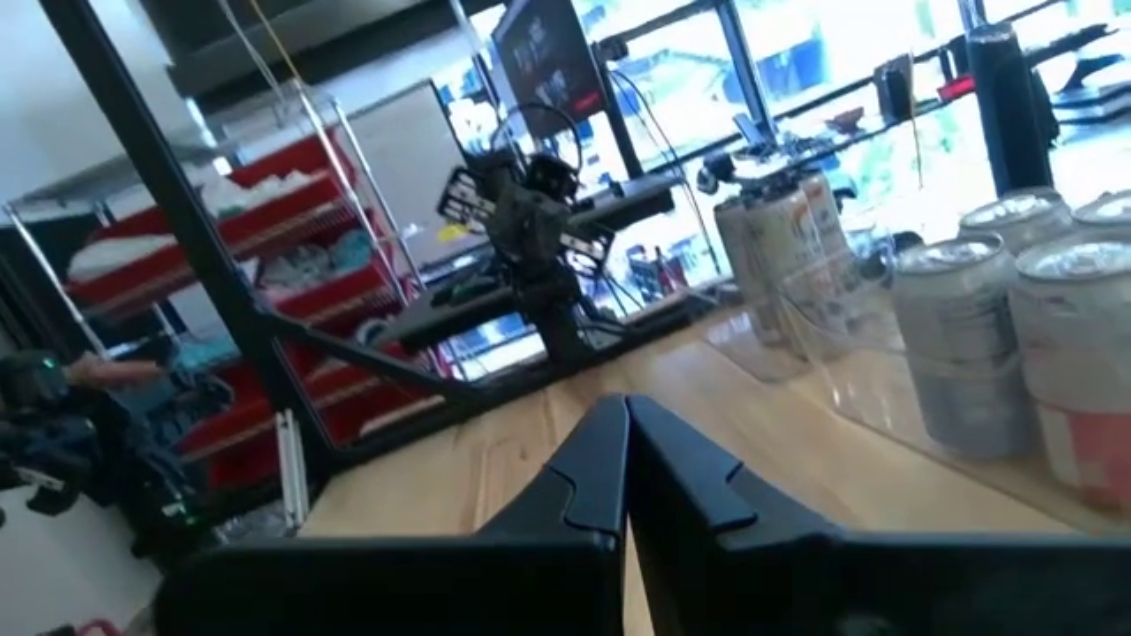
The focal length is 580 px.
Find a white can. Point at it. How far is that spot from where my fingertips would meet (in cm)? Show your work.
Where the fingertips would meet: pixel (632, 417), depth ~ 10.9 cm
White can: pixel (1070, 299), depth ~ 25.0 cm
Forward = object depth - fingertip depth = 25.0 - 10.9 = 14.1 cm
Right of the fingertips ~ 20.6 cm
Down from the fingertips ~ -2.7 cm
Total distance = sqrt(forward**2 + right**2 + down**2) = sqrt(14.1**2 + 20.6**2 + (-2.7)**2) = 25.1 cm
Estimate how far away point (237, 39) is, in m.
3.353
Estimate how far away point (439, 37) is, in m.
3.520
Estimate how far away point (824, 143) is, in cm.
247.6
